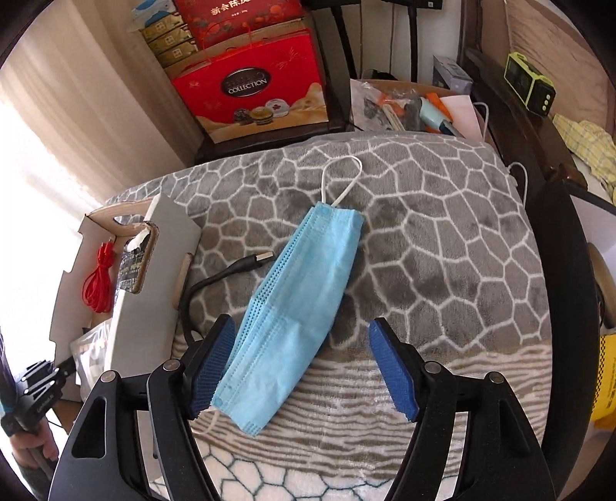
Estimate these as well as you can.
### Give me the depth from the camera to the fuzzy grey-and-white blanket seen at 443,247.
approximately 154 millimetres

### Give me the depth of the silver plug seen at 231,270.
approximately 179 millimetres

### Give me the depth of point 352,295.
approximately 156 millimetres

